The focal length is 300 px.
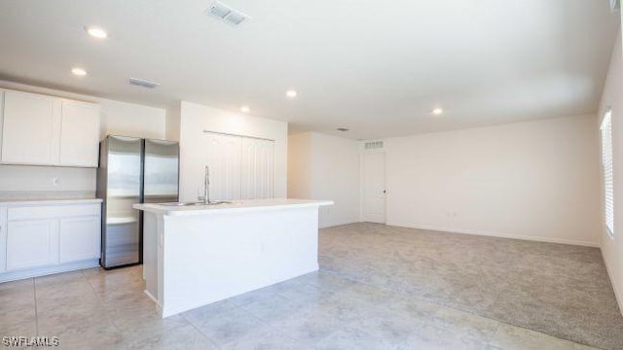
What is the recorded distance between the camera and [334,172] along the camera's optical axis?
26.3 feet

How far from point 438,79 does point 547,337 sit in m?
2.78

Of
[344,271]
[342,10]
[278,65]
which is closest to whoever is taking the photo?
[342,10]

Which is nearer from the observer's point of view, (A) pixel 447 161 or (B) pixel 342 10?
(B) pixel 342 10

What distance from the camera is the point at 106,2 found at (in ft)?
7.05

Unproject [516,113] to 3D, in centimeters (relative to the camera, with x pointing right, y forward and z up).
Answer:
(369, 540, 111)

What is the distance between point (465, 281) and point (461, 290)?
347 mm

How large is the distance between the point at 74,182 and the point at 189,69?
2.68 metres

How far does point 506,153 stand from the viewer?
20.8ft

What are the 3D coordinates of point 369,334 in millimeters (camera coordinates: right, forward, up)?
(452, 2342, -1248)

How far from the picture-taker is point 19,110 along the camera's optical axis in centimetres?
370

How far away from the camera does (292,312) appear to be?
2.73 m

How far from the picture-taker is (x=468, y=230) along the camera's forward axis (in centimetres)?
685

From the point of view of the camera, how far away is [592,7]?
7.20ft

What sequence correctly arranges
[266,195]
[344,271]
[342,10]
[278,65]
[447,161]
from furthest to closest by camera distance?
[447,161] > [266,195] > [344,271] > [278,65] > [342,10]

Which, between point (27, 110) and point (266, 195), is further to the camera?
point (266, 195)

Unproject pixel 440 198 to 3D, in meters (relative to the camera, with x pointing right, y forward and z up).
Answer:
(3.13, 7.29, -0.58)

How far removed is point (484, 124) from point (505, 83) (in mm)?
2936

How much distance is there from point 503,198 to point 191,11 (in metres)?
6.71

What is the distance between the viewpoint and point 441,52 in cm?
291

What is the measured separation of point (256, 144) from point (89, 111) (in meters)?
2.62

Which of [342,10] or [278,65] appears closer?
[342,10]

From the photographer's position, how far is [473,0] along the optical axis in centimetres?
211
